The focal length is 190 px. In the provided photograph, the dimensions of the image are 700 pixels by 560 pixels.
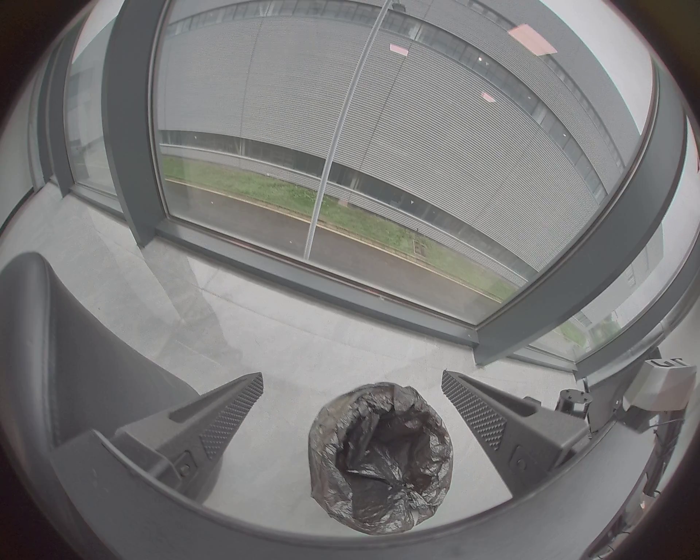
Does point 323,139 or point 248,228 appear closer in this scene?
point 323,139

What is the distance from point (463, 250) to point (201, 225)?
923mm

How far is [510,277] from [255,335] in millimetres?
842

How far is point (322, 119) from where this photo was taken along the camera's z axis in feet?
1.10

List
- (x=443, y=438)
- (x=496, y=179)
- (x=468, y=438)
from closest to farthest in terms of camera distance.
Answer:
(x=443, y=438) < (x=496, y=179) < (x=468, y=438)

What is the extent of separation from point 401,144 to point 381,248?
0.29 m

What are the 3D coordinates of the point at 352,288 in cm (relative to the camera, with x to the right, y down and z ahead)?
(0.7, 2.3, 65.0)

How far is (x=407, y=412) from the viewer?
27.6 centimetres

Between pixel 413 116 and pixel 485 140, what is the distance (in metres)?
0.17

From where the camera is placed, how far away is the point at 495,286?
0.57 metres

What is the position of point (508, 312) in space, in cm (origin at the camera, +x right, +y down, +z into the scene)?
(60.7, 11.7, 59.4)

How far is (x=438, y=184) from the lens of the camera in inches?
15.64

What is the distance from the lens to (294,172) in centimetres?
43.2

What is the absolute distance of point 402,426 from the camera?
28.9 centimetres

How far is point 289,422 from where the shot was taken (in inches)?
15.12

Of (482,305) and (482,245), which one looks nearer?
(482,245)

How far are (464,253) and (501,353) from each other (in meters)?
0.42

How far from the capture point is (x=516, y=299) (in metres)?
0.57

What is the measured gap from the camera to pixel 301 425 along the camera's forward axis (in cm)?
38.9

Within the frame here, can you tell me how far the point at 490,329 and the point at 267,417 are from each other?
831mm

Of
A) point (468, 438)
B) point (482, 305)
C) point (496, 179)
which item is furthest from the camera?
point (482, 305)

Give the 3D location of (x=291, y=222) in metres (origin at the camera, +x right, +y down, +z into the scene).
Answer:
(-0.178, -0.179, 0.542)

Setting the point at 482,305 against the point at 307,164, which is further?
the point at 482,305
